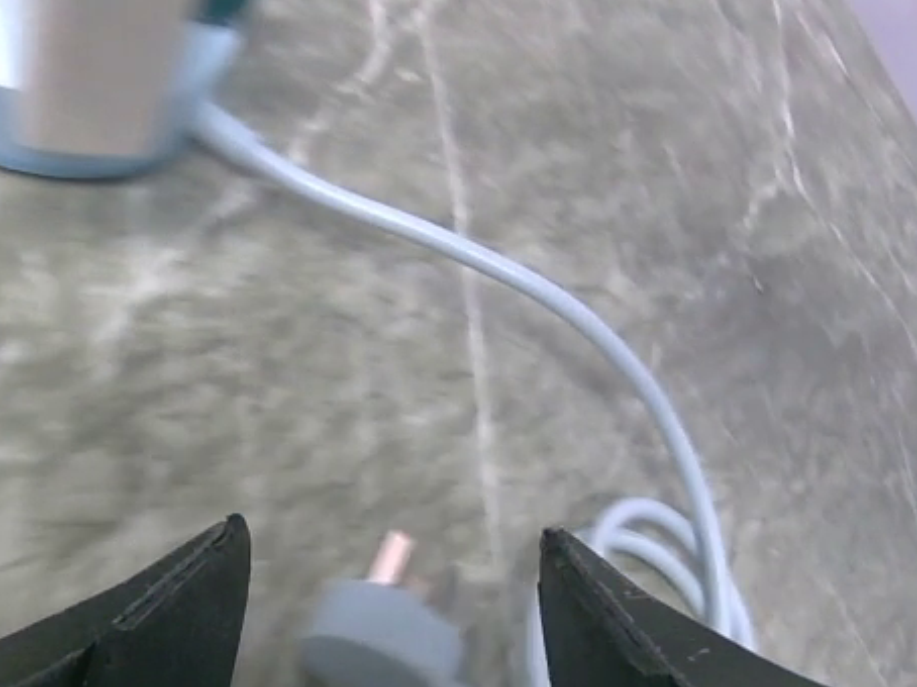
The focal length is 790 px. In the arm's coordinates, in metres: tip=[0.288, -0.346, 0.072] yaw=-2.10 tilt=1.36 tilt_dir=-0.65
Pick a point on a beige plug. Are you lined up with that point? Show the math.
Beige plug: at (106, 31)
Spot straight below the gripper: (282, 607)
Gap right in the image ~ -0.069 m
Gap up in the image ~ 0.095 m
Image right, in the arm's axes = (cos(yaw), sin(yaw)) = (cos(-2.10), sin(-2.10)) = (-0.505, -0.863)
Image up, in the arm's axes = (-sin(yaw), cos(yaw)) = (0.863, -0.505)
Move = gap right * image right + gap up * image up = -0.069 * (-0.505, -0.863) + 0.095 * (0.863, -0.505) = (0.117, 0.012) m
Target = tip + move = (0.288, -0.346) + (0.117, 0.012) = (0.405, -0.334) m
Length of the move = sqrt(0.117**2 + 0.012**2) = 0.118 m
Lined up (within 0.02 m)? 0.118 >= 0.02, so no
